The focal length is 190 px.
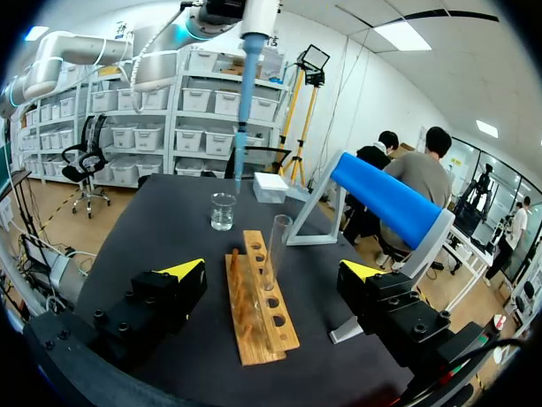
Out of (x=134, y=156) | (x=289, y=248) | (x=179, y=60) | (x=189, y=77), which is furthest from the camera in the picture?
(x=134, y=156)

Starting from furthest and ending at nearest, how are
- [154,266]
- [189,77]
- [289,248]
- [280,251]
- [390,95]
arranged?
[390,95], [189,77], [289,248], [154,266], [280,251]

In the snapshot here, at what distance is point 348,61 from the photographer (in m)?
2.006

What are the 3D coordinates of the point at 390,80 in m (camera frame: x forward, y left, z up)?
(2.255, -2.106, 2.142)

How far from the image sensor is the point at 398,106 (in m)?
2.533

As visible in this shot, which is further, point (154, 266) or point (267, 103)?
point (267, 103)

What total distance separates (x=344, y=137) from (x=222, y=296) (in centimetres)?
287.9

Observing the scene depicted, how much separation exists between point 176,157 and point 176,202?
5.398 feet

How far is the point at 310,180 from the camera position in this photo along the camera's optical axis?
2.832m

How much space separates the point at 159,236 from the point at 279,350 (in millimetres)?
375

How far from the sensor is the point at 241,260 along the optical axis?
1.284 feet

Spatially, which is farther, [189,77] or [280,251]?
[189,77]

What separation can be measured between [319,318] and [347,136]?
286.2cm

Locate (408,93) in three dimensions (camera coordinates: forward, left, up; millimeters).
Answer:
(2422, -2675, 2122)

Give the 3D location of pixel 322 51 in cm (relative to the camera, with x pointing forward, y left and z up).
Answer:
(129.4, -48.5, 143.9)

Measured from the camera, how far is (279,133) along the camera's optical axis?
5.988 feet

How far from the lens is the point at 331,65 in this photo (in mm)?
2018

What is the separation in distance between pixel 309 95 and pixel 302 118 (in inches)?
13.53

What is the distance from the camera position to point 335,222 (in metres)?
0.500

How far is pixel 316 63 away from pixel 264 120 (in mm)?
824

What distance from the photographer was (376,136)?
8.993ft

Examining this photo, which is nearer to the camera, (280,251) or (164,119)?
(280,251)

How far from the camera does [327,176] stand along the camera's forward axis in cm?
41.0
